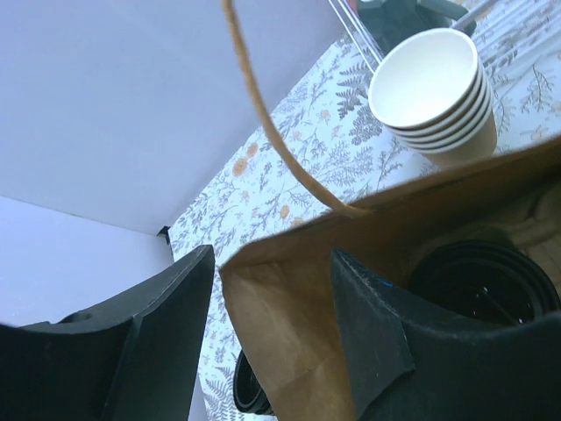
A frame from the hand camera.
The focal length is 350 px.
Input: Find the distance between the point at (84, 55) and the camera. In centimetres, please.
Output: about 49.2 cm
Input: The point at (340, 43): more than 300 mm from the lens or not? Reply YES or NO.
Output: YES
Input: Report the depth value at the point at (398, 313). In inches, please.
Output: about 3.1 in
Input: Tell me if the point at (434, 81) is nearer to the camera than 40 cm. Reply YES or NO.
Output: YES
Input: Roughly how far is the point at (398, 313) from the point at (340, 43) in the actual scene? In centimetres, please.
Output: about 58.2 cm
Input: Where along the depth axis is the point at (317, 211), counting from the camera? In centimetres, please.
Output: about 49.6 cm
